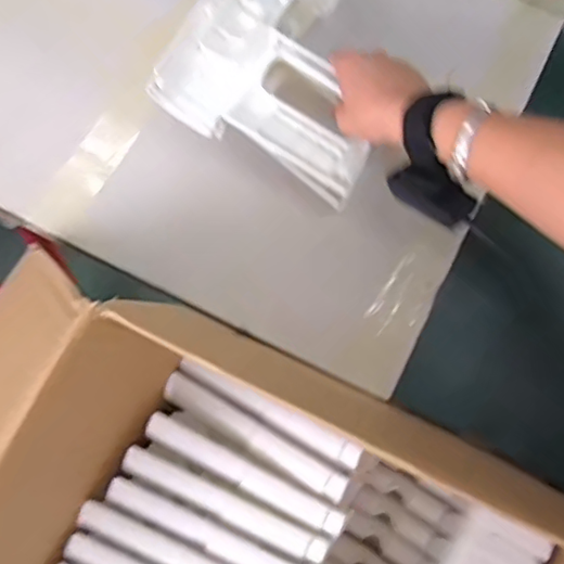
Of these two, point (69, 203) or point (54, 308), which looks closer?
point (54, 308)

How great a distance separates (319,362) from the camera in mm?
564

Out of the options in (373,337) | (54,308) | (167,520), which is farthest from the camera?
(167,520)

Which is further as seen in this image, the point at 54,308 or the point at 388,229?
the point at 388,229

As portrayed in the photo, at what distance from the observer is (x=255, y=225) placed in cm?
58.5

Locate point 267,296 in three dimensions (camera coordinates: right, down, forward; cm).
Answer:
(-0.9, 1.1, 57.9)

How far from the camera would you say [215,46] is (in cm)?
53.1

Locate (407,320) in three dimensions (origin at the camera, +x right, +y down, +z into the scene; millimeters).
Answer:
(115, 33, 555)

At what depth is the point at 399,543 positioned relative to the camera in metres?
0.757

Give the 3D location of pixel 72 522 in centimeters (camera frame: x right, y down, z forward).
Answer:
(-18.4, 21.5, 63.5)

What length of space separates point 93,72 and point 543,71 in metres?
0.460

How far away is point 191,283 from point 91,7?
33.5 centimetres

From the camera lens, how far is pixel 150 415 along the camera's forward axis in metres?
0.643

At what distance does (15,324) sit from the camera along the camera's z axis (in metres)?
0.529

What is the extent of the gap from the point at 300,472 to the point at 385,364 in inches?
5.27

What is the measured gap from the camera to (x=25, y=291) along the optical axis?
0.545m

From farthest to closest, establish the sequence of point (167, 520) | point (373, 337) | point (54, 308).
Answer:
point (167, 520) > point (373, 337) > point (54, 308)

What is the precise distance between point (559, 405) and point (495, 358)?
67mm

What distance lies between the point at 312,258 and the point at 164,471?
0.243 m

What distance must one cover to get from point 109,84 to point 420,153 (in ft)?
1.228

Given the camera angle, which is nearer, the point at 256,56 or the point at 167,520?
the point at 256,56

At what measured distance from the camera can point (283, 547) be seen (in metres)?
0.600

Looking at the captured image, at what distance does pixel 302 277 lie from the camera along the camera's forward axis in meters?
0.576
